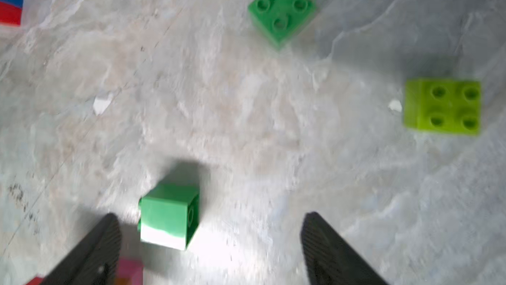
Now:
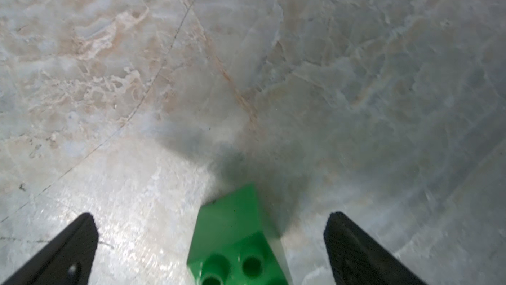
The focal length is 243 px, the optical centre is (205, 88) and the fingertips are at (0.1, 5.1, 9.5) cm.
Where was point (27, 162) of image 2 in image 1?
[143, 32]
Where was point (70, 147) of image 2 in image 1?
[166, 14]
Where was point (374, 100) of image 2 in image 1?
out of view
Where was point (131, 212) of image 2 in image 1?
[210, 40]
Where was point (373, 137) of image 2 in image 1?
out of view
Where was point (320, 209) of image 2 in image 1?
out of view
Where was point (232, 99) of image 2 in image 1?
out of view
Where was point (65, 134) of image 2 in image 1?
[162, 7]
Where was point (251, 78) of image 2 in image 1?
out of view
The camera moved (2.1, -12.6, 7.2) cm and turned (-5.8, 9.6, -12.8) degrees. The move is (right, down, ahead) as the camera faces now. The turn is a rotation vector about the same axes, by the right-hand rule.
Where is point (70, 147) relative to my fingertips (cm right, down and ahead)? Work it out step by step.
Match in image 1: (166, 14)
Lens distortion: small
With the camera's turn undone = (166, 14) rotated by (5.8, -9.6, 12.8) degrees = (143, -29)
Parallax in y = -29 - 147 = -176 px
Pixels from centre = -29 - 88 = -117 px
Depth = (focal length * move down - pixels from centre * move ahead) / parallax = (243 * (-12.6) - (-117) * 7.2) / (-176) = (-3061.8 - (-842.4)) / (-176) = -2219.4 / (-176) = 12.6 cm
Right of the camera: about -7.0 cm
Down from the camera: about 2.9 cm
From the fingertips = (right, down, depth) - fingertips = (-7.0, 2.9, 12.6) - (0.1, 5.1, 9.5) = (-7.1, -2.2, 3.1) cm
Is that point where the fingertips would close? no
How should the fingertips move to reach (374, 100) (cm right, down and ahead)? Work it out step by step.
Match in image 1: out of view, so can't triangulate
Depth: about 12.1 cm
Right of the camera = (x - centre x) * depth / focal length = (374 - 205) * 12.1 / 243 = 8.4 cm
Down from the camera = (y - centre y) * depth / focal length = (100 - 88) * 12.1 / 243 = 0.6 cm
From the fingertips = (right, down, depth) - fingertips = (8.4, 0.6, 12.1) - (0.1, 5.1, 9.5) = (8.3, -4.5, 2.6) cm
Is that point where the fingertips would close? no
